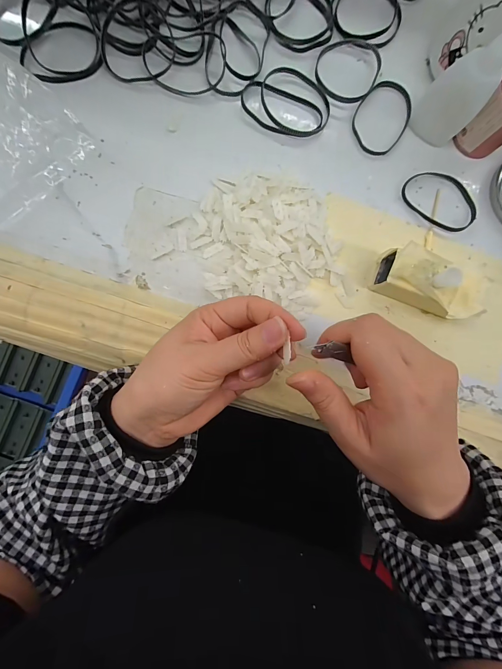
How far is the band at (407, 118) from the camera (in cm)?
27.2
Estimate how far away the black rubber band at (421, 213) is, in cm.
27.4
